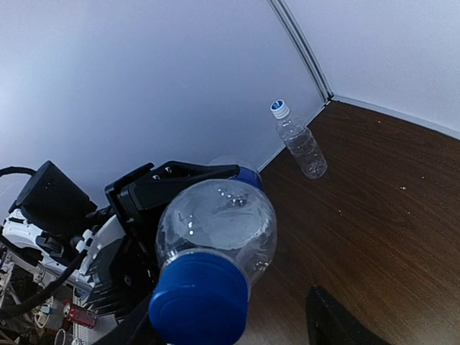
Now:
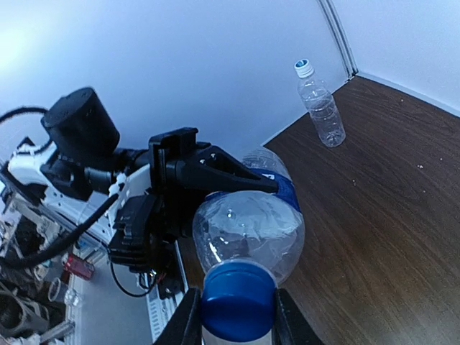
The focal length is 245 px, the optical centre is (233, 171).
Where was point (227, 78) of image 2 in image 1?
[205, 121]
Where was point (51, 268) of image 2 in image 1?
[51, 315]
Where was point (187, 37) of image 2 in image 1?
[162, 85]
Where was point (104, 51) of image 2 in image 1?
[82, 106]
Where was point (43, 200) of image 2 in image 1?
[41, 261]
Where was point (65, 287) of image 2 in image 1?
[70, 337]
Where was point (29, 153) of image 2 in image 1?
[22, 221]
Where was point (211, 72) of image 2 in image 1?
[189, 118]
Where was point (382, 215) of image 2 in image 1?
[370, 242]
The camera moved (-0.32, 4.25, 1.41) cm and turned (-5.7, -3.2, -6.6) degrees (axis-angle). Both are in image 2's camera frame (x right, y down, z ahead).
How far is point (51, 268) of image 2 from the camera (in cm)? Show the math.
In image 1: (51, 315)
Lens distortion: too large to triangulate
Estimated depth ~ 136.0 cm
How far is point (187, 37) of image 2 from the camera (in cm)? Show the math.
In image 1: (162, 85)
Lens distortion: too large to triangulate
Estimated depth ~ 51.4 cm
